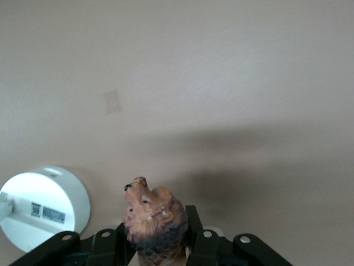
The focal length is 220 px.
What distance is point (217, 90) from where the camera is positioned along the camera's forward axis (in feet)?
0.847

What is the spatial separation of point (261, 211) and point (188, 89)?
17.7cm

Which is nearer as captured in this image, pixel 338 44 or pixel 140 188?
pixel 140 188

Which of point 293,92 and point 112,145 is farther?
point 112,145

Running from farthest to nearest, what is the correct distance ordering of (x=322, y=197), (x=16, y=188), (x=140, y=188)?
(x=16, y=188) → (x=322, y=197) → (x=140, y=188)

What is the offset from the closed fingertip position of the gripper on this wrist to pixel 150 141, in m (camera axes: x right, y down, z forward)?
(-0.026, -0.054, 0.116)

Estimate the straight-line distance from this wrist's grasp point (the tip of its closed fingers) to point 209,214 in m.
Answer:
0.133

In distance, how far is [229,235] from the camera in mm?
280

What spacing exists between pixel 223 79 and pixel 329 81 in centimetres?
11.8

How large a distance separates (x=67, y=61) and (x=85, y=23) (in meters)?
0.055

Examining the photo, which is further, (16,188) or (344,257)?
(16,188)

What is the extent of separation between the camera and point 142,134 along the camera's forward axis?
0.281m

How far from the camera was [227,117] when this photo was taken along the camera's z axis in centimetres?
26.1

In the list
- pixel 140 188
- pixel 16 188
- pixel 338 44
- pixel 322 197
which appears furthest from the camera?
pixel 16 188

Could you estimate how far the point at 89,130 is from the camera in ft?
0.959

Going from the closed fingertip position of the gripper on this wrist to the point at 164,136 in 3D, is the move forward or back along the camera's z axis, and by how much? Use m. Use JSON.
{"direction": "forward", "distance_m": 0.112}

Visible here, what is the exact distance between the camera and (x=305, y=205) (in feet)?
0.849

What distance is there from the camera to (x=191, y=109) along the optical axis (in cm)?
26.6

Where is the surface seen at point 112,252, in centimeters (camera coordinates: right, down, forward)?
(-3.0, 5.2, 9.5)

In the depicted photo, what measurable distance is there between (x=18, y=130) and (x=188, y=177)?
0.256m

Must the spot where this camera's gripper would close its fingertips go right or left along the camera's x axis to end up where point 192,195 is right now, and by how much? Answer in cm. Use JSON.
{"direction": "right", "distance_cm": 2.8}

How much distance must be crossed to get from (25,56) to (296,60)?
0.350 m

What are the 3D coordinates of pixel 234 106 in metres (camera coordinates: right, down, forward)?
(0.067, -0.034, 0.258)

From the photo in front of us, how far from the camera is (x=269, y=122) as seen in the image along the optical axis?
0.253m

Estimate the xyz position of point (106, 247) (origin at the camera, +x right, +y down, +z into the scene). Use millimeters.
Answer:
(-35, 54, 103)

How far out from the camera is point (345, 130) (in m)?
0.241

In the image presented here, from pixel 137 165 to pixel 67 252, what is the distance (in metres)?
0.187
